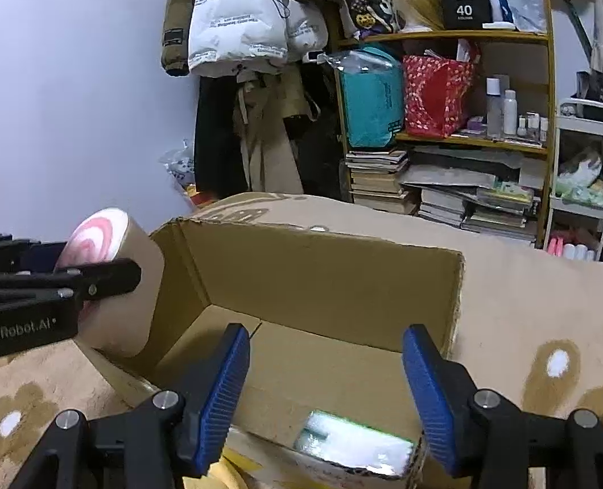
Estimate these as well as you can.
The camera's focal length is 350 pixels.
Q1. Need depth of the box located at (328, 284) from the camera.
A1. That's 26.1cm.

Q2. For this image, is the camera closer to the roll located at (131, 322) or not, when compared with point (541, 371)?
A2. yes

Q3. Which is the far one, point (147, 146) or point (531, 171)?
A3. point (147, 146)

Q4. Would you say point (484, 170) or point (186, 333) is farther from the camera?
A4. point (484, 170)

Q5. need distance the roll located at (131, 322) to the box located at (328, 284)
A5. 14.3cm

Q6. Estimate the camera's range to point (391, 476).
A6. Close to 10.1cm.

Q7. How far into the scene is point (278, 397), counting from the camera?
A7. About 25.6cm.

